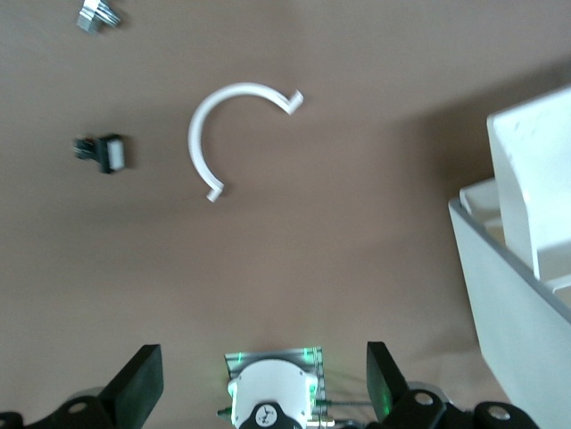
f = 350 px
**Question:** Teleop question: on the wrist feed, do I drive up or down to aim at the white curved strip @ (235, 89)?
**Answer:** Up

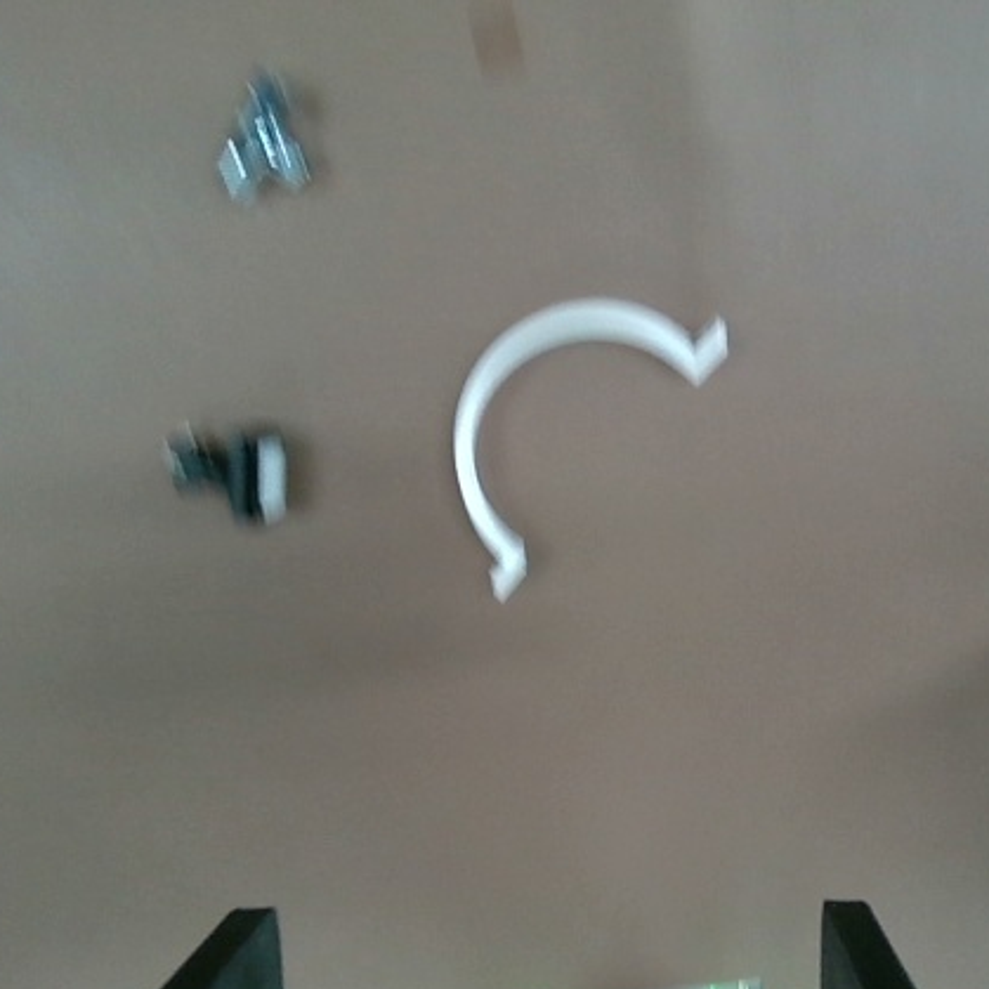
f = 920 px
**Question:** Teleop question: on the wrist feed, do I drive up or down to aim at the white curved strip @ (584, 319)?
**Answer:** Up

